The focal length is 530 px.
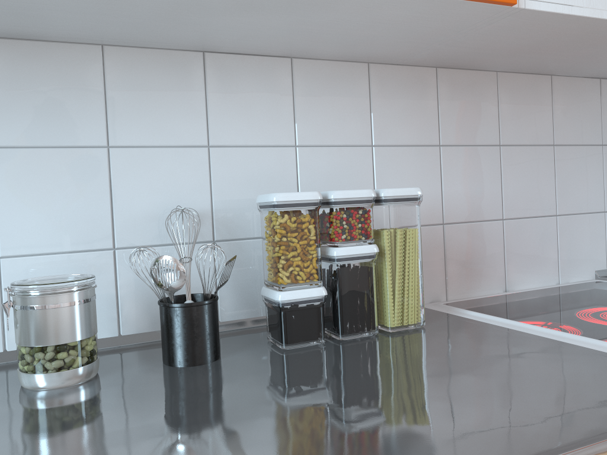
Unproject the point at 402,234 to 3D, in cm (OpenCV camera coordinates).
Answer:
(21, 2, 96)

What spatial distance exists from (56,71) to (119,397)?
1.89ft

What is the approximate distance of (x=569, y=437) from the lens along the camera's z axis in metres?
0.51

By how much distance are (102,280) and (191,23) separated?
1.57 feet

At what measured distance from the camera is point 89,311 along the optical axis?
0.76 metres

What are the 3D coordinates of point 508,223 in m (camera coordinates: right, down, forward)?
(0.56, 0.00, 1.33)

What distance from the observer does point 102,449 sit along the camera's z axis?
1.75 feet

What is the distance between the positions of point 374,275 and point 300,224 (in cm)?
17

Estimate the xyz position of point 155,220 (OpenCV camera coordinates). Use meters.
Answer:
(-0.25, 0.00, 0.99)

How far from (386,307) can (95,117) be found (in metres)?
0.63

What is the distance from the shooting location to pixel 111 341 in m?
0.95

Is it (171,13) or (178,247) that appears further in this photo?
(178,247)

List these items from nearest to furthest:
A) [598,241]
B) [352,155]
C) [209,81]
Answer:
[209,81] → [352,155] → [598,241]

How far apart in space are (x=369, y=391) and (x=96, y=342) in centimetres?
41

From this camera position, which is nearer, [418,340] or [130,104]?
[418,340]

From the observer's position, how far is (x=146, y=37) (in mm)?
929

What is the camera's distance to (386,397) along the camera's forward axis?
2.09 ft

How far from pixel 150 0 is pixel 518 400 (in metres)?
0.72

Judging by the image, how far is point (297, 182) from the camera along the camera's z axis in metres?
1.10

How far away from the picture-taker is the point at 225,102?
3.41ft

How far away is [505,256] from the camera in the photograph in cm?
133

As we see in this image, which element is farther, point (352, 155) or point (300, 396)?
point (352, 155)

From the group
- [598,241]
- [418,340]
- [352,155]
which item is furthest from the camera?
[598,241]
